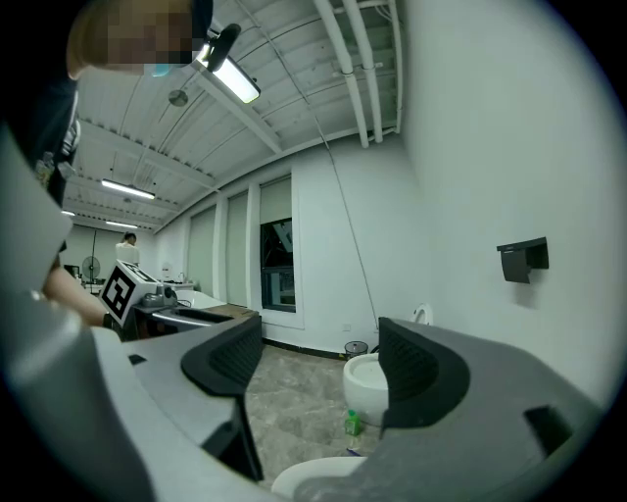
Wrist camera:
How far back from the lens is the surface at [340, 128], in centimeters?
159.4 cm
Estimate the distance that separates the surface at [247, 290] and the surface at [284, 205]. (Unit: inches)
57.7 in
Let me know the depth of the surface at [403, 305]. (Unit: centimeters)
131.1 cm
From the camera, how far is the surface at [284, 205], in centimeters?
226.7 cm
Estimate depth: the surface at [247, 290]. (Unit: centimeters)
212.5 cm
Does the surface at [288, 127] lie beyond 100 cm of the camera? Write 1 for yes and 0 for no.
1
